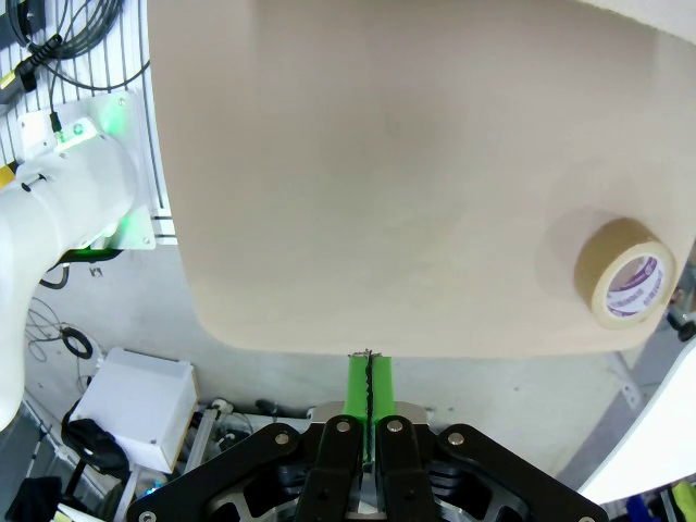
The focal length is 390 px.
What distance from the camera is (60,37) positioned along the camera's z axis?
14.21 inches

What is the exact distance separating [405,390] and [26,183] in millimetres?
1716

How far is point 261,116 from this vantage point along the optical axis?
0.32m

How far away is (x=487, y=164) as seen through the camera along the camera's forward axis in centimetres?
32.9

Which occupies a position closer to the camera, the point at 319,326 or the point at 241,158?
the point at 241,158

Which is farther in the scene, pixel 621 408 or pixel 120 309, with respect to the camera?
pixel 621 408

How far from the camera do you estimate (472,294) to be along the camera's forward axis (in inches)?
15.86

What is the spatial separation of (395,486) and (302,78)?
30.5 centimetres

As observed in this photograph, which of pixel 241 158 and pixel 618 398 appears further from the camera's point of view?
pixel 618 398

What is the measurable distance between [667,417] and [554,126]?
654 millimetres

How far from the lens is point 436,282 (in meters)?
0.40

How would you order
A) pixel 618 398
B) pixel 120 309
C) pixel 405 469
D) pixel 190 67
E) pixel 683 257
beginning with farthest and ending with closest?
pixel 618 398
pixel 120 309
pixel 683 257
pixel 190 67
pixel 405 469

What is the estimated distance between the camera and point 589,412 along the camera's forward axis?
187.3 centimetres

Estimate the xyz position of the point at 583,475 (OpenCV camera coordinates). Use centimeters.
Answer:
(173.1, 150.8, 227.7)

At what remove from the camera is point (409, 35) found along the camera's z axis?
0.27m

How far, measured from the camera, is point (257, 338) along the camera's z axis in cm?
45.2

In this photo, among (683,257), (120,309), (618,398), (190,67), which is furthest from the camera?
(618,398)

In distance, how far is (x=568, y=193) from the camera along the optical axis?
0.34 metres

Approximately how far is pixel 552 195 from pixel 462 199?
0.300ft

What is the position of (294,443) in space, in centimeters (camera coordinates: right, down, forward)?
(-1.5, 4.6, 9.8)

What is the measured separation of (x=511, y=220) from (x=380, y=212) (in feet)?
0.42

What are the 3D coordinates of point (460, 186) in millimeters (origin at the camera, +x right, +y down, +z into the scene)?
(101, -77, 342)

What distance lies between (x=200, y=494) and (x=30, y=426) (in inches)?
140.26
